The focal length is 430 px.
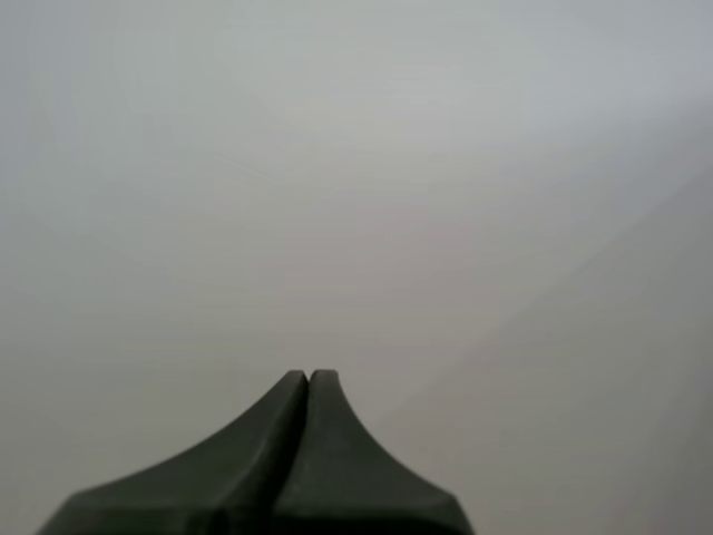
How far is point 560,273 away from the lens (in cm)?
38.1

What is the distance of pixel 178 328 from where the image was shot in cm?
38.2

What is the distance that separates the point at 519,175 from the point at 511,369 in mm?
173

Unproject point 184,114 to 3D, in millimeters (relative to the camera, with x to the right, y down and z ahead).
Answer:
(-146, -132, 359)

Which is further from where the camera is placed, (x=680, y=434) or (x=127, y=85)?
(x=680, y=434)

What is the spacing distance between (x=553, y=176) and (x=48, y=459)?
51.9cm

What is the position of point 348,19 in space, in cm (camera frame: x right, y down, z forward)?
(-0.9, -20.5, 34.7)

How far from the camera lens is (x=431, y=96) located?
35.9 centimetres

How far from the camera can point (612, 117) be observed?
36.7 centimetres

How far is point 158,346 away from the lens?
15.08 inches

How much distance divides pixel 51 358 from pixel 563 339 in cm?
45.9

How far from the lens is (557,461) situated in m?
0.401

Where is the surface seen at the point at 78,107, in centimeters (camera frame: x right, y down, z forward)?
(-23.4, -13.7, 35.6)

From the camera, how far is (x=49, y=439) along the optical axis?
38.9cm

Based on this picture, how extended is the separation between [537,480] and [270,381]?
0.267m

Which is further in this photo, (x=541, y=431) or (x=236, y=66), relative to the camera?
(x=541, y=431)

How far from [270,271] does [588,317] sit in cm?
28.7

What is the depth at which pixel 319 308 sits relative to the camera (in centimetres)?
38.2

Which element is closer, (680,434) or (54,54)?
(54,54)

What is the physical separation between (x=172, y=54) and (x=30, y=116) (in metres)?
0.130

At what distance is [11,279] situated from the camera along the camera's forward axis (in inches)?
14.71
